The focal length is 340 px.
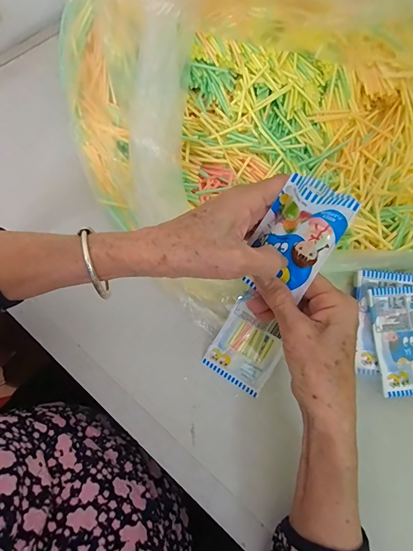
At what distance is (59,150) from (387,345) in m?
0.476

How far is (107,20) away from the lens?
0.411 m

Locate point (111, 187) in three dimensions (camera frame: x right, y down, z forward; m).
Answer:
(-0.111, -0.102, 0.401)

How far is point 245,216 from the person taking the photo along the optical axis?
9.48 inches

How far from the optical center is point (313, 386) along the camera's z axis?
0.790 ft

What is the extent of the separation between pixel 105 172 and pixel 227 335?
0.769 ft

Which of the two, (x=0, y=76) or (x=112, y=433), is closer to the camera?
(x=112, y=433)

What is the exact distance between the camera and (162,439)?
328 mm

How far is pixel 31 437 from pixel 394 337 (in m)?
0.356

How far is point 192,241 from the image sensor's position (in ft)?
0.768

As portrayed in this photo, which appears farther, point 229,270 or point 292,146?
point 292,146

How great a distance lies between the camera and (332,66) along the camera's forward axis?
446 mm

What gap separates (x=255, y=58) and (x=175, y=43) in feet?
0.397

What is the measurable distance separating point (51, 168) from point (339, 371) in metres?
0.443

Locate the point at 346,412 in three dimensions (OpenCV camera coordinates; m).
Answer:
(0.095, 0.093, 0.234)

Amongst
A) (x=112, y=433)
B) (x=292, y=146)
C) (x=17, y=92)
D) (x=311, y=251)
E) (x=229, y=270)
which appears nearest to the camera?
(x=229, y=270)

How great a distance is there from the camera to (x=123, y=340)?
36.7cm

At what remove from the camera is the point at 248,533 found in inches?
11.69

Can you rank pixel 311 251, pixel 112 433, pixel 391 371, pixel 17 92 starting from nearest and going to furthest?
pixel 311 251, pixel 391 371, pixel 112 433, pixel 17 92

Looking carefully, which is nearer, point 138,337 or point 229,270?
point 229,270

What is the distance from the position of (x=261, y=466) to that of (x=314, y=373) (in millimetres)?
141

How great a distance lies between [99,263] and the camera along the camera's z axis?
10.03 inches

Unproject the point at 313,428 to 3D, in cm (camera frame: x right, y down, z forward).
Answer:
(7.7, 11.1, 24.9)
